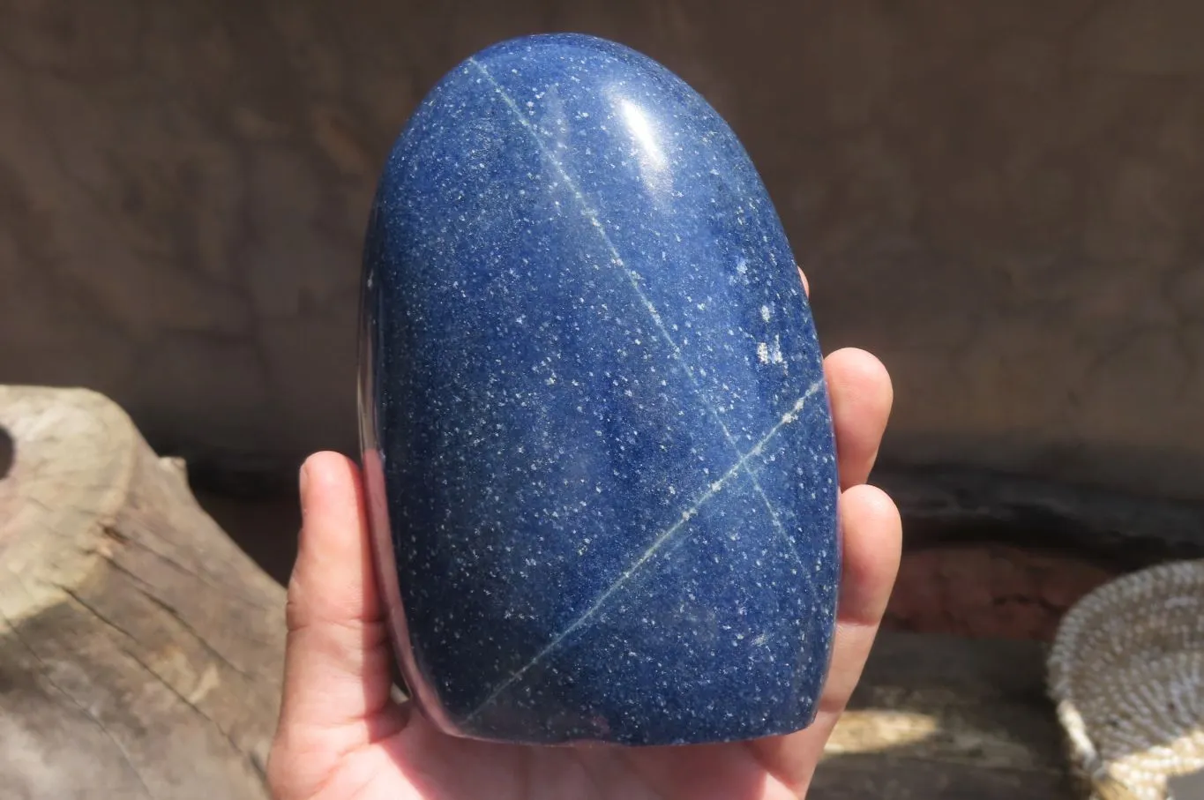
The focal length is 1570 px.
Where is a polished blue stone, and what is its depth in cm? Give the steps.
Pixel: (591, 411)
Endpoints: (534, 40), (649, 743)
Span in pixels = √((649 − 534)² + (743 − 40)²) = 712 px
Physical span ≈ 16.0 cm
Distance = focal length × physical span / span in pixels = 1570 × 16.0 / 712 = 35.3 cm
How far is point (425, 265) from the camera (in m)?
0.36
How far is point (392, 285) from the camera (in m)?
0.36
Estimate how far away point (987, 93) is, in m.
0.49
